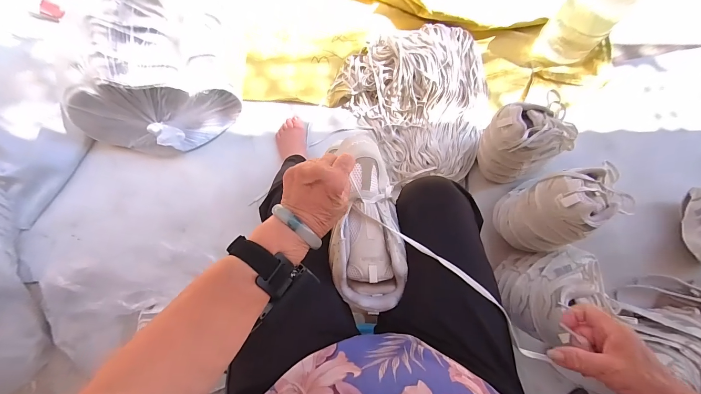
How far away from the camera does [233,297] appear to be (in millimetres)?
262

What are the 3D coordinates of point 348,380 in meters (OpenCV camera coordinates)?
(-0.002, 0.176, 0.290)

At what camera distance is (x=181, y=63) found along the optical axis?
752 mm

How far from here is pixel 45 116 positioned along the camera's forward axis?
2.756 ft

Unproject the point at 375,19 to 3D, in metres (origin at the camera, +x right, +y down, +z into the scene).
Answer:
(0.084, -0.600, 1.023)

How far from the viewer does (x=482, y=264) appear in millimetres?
425

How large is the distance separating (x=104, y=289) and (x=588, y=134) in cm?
140.8

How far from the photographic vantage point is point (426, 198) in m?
0.46

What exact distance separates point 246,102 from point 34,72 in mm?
677

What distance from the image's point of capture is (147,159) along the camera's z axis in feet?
2.77

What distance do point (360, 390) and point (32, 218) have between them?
101.2cm

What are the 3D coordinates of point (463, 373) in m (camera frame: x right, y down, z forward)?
(0.116, 0.181, 0.311)

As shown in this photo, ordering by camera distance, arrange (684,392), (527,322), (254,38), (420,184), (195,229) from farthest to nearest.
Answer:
(254,38), (195,229), (527,322), (420,184), (684,392)

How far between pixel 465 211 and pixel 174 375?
39.1cm

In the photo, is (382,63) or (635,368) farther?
(382,63)

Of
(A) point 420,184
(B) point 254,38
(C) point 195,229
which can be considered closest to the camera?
(A) point 420,184

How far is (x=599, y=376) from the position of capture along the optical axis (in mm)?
308

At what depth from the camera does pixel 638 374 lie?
293 mm

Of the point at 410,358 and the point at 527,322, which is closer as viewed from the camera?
the point at 410,358

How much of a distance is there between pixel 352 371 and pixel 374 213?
0.19 meters

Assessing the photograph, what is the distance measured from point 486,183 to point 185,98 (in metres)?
0.83

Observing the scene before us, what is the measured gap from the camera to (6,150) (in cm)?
81.7

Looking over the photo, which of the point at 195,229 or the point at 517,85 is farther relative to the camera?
the point at 517,85
